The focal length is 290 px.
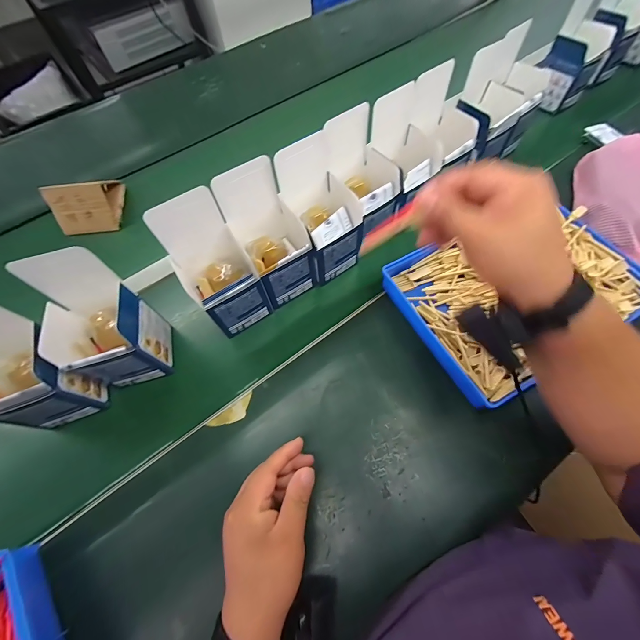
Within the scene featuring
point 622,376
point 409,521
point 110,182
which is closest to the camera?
point 622,376

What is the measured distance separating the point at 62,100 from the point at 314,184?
7.916 feet

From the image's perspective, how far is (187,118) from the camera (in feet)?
2.339

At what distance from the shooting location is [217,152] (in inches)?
29.11

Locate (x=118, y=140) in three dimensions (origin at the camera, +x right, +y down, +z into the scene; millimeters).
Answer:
(-490, -438, 714)

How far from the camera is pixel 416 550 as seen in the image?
0.315 m

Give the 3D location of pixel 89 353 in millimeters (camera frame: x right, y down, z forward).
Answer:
(-293, 43, 372)

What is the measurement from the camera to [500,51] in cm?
47.6

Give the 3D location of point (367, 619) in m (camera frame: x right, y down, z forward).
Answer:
(0.047, 0.294, 0.288)

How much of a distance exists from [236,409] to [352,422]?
6.13 inches

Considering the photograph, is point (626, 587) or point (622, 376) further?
point (622, 376)

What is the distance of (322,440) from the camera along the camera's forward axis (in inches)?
14.68

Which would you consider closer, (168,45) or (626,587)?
(626,587)

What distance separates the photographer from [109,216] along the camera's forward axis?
549 millimetres

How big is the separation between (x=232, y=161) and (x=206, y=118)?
0.103 meters

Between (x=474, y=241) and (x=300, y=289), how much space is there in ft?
0.889

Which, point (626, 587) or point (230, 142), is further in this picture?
point (230, 142)

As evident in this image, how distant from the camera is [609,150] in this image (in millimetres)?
491

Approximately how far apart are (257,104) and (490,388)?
80.9cm

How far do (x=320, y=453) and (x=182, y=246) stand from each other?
31.8cm

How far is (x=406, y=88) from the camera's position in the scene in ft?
1.360

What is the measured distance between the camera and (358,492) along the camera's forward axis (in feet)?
1.141

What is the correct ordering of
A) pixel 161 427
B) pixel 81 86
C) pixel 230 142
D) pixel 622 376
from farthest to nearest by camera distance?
pixel 81 86 > pixel 230 142 > pixel 161 427 > pixel 622 376
